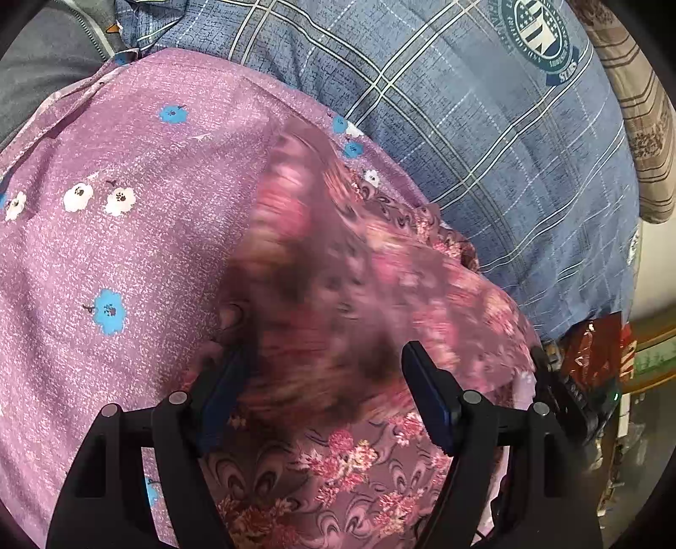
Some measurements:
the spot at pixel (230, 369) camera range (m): 0.09
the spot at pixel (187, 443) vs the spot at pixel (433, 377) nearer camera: spot at pixel (187, 443)
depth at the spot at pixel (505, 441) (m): 0.06
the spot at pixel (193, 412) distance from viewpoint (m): 0.07
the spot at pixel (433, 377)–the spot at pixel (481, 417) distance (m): 0.03
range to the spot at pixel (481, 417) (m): 0.06
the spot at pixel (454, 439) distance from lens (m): 0.06
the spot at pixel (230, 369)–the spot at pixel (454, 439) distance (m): 0.08
